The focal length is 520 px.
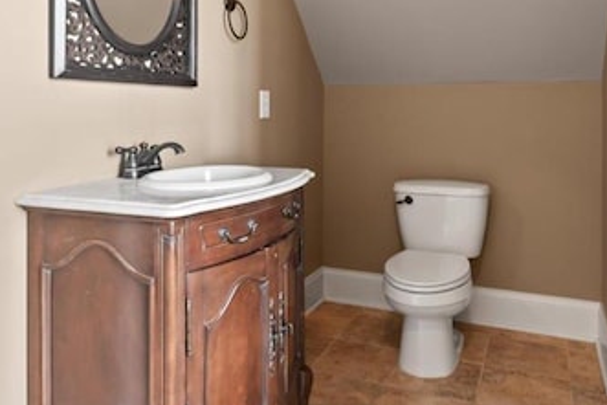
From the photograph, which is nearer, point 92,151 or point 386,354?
point 92,151

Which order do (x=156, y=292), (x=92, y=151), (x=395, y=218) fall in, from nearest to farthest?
(x=156, y=292) → (x=92, y=151) → (x=395, y=218)

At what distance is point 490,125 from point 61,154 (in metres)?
2.12

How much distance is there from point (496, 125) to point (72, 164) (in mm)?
2103

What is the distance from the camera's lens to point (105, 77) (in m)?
1.47

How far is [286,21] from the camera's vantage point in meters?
2.52

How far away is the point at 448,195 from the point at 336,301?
0.98m

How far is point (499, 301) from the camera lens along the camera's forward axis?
2782 mm

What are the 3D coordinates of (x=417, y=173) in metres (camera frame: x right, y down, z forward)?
(0.63, -0.17, 2.89)

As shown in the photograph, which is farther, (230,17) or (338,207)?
(338,207)

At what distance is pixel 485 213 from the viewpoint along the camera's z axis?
100 inches

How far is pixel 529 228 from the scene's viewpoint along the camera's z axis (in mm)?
2708

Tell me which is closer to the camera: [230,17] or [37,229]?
[37,229]

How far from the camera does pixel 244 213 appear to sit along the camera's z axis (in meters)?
1.33

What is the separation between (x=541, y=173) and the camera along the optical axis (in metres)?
2.65

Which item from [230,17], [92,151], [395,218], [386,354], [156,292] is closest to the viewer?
[156,292]

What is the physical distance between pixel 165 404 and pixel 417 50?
207cm

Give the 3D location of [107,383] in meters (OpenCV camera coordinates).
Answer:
(-0.44, 0.40, 1.25)

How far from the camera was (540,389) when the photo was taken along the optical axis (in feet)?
7.14

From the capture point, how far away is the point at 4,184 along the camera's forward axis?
48.6 inches

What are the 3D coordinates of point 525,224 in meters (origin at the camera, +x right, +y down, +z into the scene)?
(1.14, 0.10, 2.71)

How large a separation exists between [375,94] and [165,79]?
150 centimetres

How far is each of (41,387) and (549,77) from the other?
2.48 m
